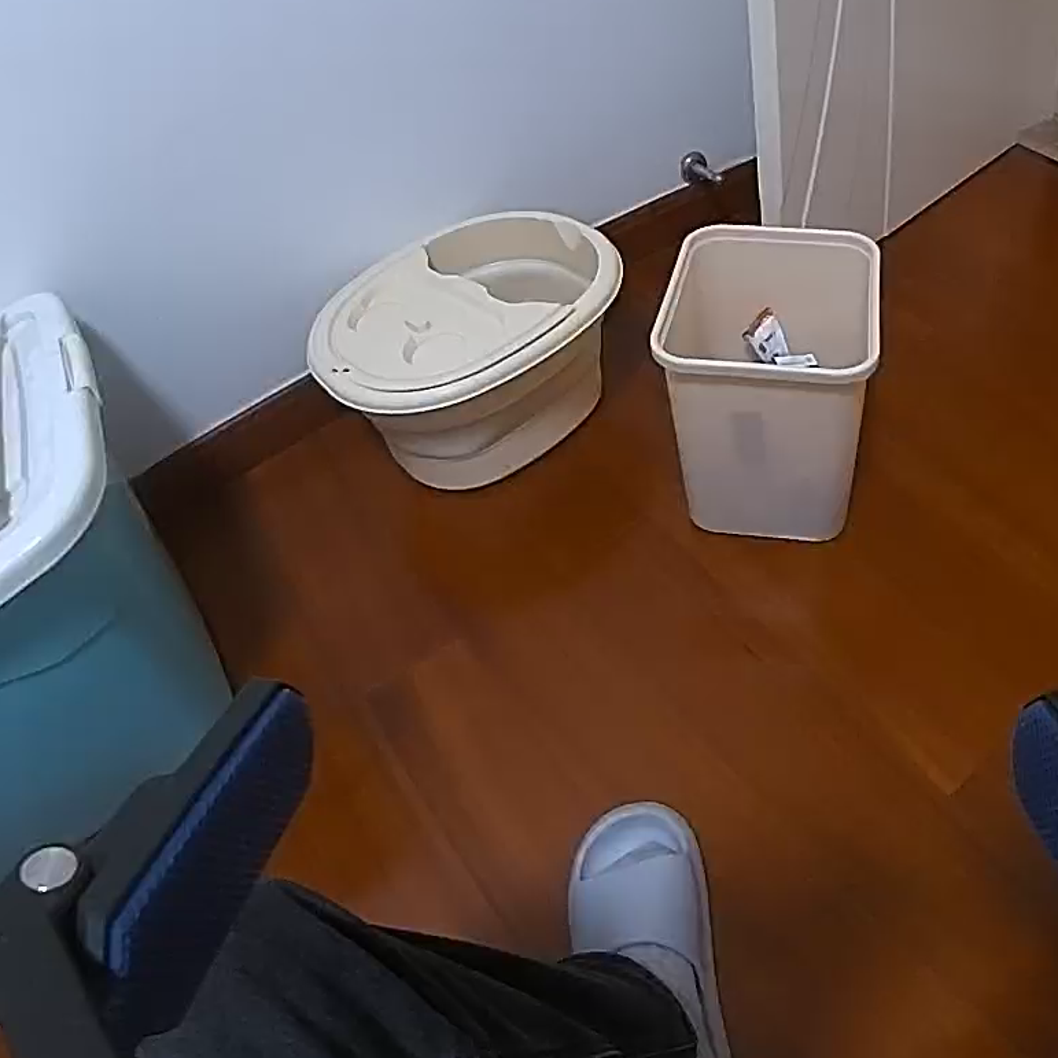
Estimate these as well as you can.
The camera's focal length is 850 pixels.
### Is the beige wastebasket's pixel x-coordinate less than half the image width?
no

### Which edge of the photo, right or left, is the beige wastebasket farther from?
left

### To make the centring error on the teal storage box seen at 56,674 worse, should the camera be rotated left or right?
right

